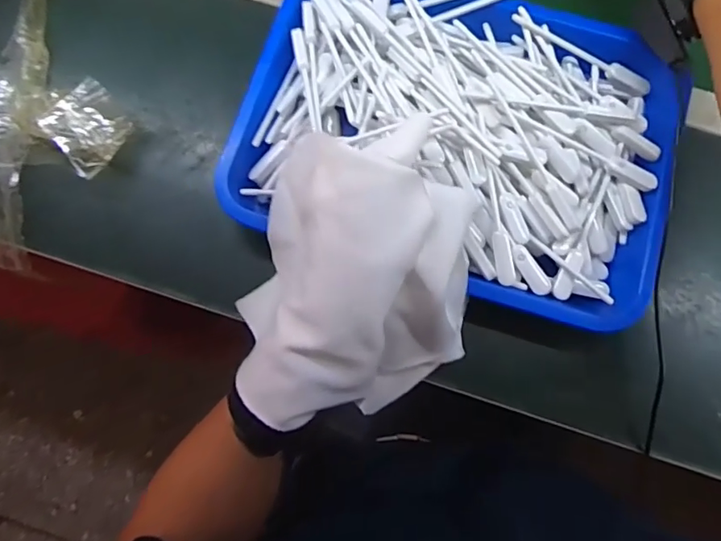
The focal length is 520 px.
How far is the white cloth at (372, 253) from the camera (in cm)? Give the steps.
Endpoints: (306, 134), (304, 424)
Physical size ~ 20.5 cm
Size in pixels = sqrt((306 - 304)**2 + (424 - 134)**2) = 290 px
Distance = focal length * physical size / size in pixels = 520 * 20.5 / 290 = 36.8 cm
